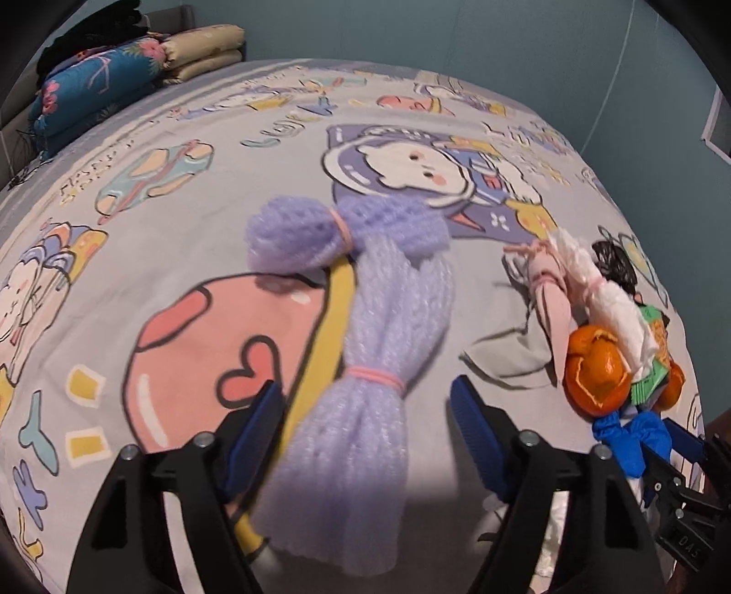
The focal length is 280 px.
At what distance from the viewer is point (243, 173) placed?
9.48 inches

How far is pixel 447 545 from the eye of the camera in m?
0.089

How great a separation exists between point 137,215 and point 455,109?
1.983 ft

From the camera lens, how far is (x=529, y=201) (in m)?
0.272

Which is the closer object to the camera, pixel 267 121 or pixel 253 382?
pixel 253 382

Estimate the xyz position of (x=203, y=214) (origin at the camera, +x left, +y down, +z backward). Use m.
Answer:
(0.138, -0.082, -0.201)

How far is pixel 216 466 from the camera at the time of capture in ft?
0.213

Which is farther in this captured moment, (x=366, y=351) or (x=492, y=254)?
(x=492, y=254)

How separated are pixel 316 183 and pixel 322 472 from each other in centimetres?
23.3

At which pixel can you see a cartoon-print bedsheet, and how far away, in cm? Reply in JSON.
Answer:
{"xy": [183, 192], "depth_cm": 21.8}

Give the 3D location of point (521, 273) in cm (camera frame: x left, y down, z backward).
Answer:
(-11.6, -2.8, -18.7)

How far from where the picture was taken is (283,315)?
153mm

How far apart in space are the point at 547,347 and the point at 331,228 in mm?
148

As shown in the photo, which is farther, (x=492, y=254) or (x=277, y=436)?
(x=492, y=254)

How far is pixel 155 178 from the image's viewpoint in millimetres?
232

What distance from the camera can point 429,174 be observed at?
269mm

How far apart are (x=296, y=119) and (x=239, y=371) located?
375mm

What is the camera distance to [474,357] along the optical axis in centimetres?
14.6
